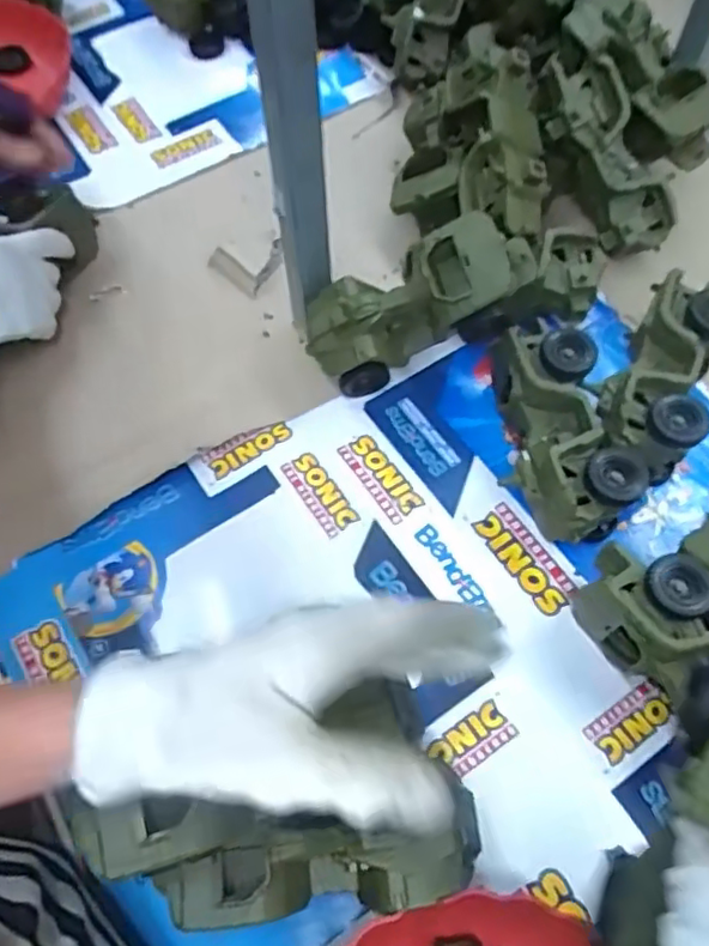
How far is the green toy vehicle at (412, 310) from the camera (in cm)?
58.3
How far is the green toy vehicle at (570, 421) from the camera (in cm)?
57.0
